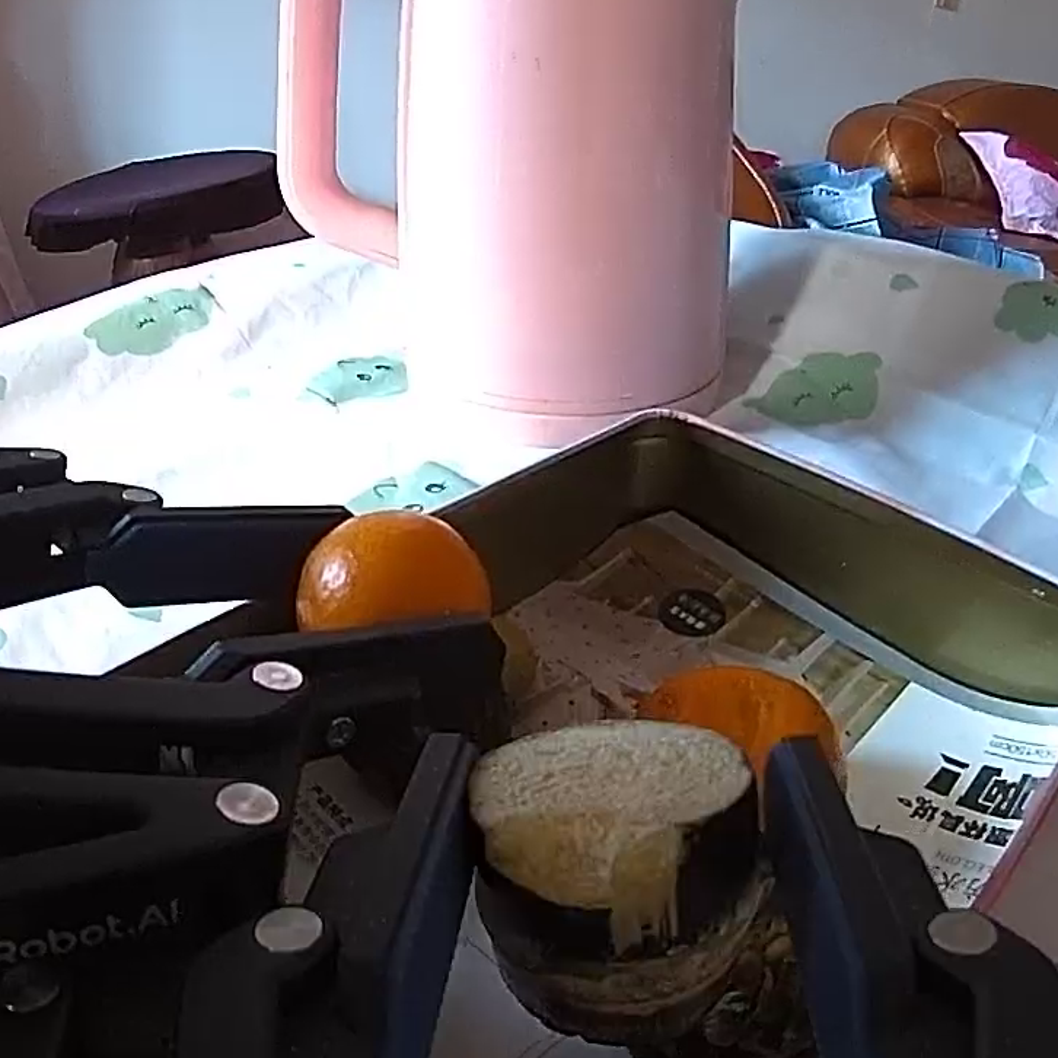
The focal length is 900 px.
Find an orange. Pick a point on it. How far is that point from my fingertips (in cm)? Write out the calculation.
Where the fingertips would meet: at (625, 775), depth ≈ 12.9 cm
Orange: at (383, 567), depth ≈ 15.0 cm
Ahead = object depth - fingertip depth = 15.0 - 12.9 = 2.1 cm
Right of the fingertips ≈ -4.1 cm
Down from the fingertips ≈ -3.0 cm
Distance = sqrt(ahead^2 + right^2 + down^2) = sqrt(2.1^2 + (-4.1)^2 + (-3.0)^2) = 5.5 cm
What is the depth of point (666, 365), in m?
0.342
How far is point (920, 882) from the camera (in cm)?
8.3
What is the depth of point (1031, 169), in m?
2.115
